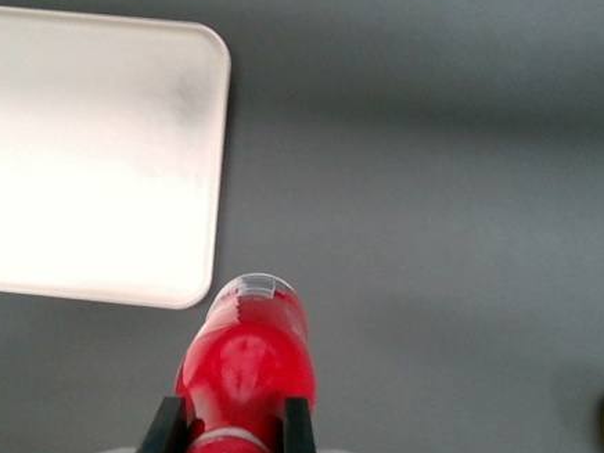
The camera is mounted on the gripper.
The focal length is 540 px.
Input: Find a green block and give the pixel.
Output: not in view
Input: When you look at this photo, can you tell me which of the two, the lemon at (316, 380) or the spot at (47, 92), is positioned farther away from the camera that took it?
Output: not in view
